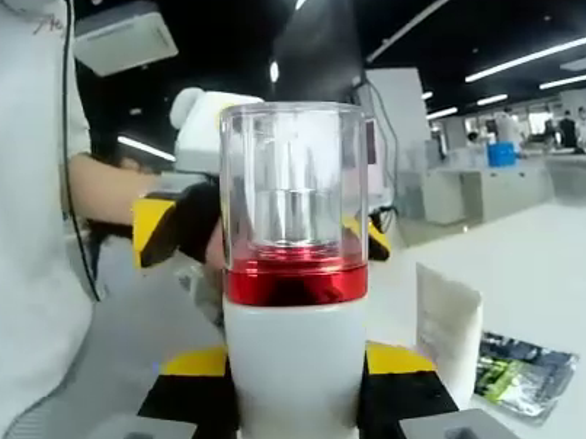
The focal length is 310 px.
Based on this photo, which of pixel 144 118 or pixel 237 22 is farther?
pixel 144 118

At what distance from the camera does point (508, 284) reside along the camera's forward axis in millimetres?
457

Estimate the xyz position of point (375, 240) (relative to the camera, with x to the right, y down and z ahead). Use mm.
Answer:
(50, 13, 181)

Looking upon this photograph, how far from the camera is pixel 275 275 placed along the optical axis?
75 mm

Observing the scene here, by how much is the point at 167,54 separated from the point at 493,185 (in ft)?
11.769

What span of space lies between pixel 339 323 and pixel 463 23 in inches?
184.22

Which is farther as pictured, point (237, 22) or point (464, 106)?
point (464, 106)

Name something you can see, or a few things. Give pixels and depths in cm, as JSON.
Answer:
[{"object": "pump bottle", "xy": [294, 342], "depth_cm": 7.5}, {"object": "white carton", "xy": [450, 327], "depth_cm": 13.8}, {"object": "dark sachet", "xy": [522, 374], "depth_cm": 23.6}]

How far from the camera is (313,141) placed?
7.4cm

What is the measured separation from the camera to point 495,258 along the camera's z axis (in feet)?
1.953

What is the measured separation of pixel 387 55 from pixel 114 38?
4002mm

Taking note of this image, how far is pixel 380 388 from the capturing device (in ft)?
0.251

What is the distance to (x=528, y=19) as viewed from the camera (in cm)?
260.7

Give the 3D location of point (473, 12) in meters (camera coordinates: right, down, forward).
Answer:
(2.309, -2.655, 2.777)

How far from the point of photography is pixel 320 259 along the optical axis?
7.6 cm

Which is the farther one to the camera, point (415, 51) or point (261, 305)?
point (415, 51)

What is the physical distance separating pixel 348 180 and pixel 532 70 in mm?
6652

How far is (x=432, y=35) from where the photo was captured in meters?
3.560
